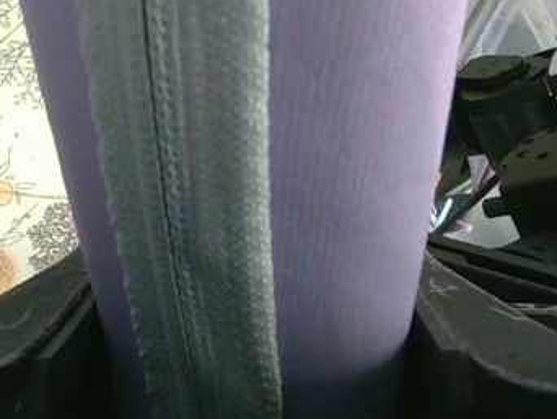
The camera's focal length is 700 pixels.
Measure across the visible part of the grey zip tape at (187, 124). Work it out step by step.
Actual span ~ 1.7 cm
Edges: (98, 127), (267, 122)
Span in the image = sqrt((267 - 98)**2 + (127 - 122)**2) = 169 px
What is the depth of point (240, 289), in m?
0.075
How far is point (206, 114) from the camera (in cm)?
6.7
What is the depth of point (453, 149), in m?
0.540
